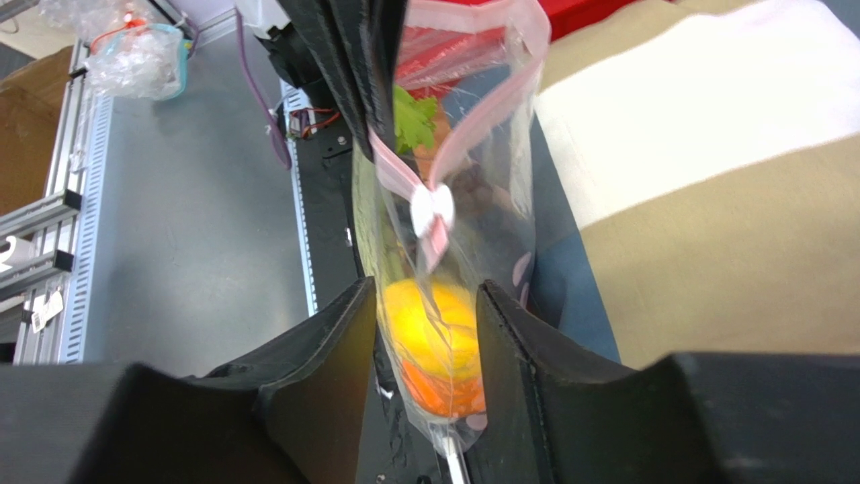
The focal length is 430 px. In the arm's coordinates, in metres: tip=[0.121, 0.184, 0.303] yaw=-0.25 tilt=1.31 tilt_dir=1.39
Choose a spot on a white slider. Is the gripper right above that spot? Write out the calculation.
White slider: at (431, 206)
Going straight down, the gripper lands at: (506, 380)
Gap right in the image ≈ 0.010 m, ignoring height (the point only appears left of the landing spot because of the viewpoint)
Gap up in the image ≈ 0.016 m
Image right, in the arm's axes = (cos(yaw), sin(yaw)) = (cos(-0.25), sin(-0.25)) = (0.969, -0.247)
Image up, in the arm's axes = (-sin(yaw), cos(yaw)) = (0.247, 0.969)
Move = gap right · image right + gap up · image up = 0.010 · (0.969, -0.247) + 0.016 · (0.247, 0.969) = (0.014, 0.013) m
Goal = tip + move = (0.121, 0.184) + (0.014, 0.013) = (0.135, 0.197) m
Distance to move = √(0.014² + 0.013²) = 0.019 m
Lined up (within 0.02 m)? 0.019 < 0.02, so yes
